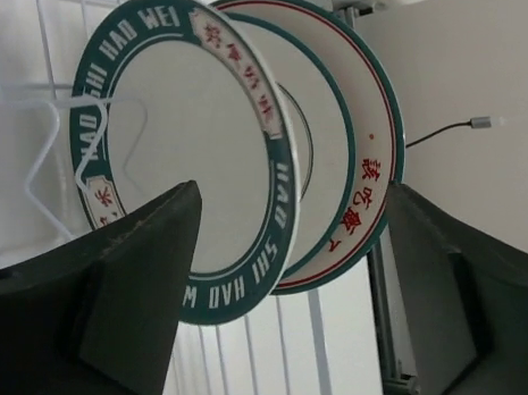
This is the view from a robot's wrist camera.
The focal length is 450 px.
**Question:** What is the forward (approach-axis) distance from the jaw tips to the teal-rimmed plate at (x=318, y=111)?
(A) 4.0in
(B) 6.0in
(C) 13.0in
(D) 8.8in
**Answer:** (A) 4.0in

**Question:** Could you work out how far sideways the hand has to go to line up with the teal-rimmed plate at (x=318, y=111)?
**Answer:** right by 0.5in

